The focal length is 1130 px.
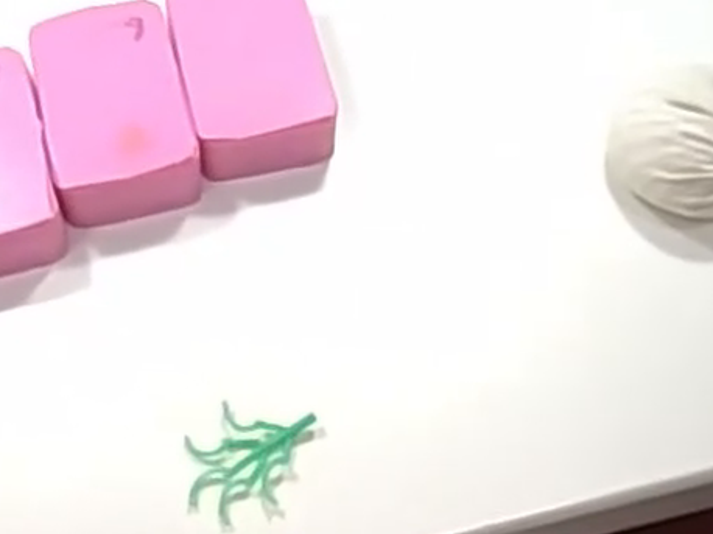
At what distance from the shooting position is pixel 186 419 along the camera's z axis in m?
0.324

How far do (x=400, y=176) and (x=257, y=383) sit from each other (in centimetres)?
8.8

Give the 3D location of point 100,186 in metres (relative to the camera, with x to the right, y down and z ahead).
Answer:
(-0.078, -0.025, 0.340)

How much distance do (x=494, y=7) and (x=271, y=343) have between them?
0.156 meters

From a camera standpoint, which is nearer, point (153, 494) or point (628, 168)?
point (153, 494)

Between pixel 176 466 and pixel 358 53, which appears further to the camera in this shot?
pixel 358 53

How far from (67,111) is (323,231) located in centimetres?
8.9

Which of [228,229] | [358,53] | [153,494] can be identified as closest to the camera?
[153,494]

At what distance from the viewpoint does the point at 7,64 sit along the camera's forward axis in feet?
1.162

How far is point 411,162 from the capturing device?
14.84 inches

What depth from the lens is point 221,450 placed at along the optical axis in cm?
32.0

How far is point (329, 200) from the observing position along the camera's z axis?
14.39 inches

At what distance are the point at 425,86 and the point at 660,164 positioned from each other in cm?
8.5

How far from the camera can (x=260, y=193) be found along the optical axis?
0.363 metres

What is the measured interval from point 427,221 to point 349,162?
0.106 ft

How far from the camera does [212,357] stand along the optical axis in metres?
0.334

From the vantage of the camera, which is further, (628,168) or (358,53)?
(358,53)

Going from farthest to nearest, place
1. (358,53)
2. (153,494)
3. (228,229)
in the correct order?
(358,53) → (228,229) → (153,494)

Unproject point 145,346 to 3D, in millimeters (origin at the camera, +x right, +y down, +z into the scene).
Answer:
(-62, 23, 334)

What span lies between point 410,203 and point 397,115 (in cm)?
3.6

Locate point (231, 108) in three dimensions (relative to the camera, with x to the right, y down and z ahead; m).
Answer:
(-0.039, -0.050, 0.351)

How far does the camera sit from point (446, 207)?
369 millimetres

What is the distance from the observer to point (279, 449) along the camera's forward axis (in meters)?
0.323
